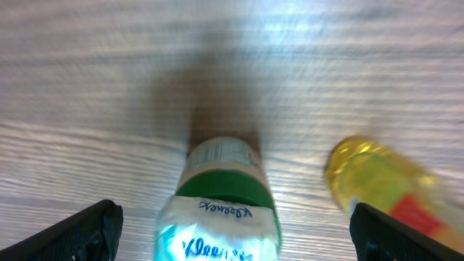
end effector advance needed to reach the container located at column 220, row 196 = 2.0 cm
end effector advance needed to reach the yellow bottle = 3.9 cm
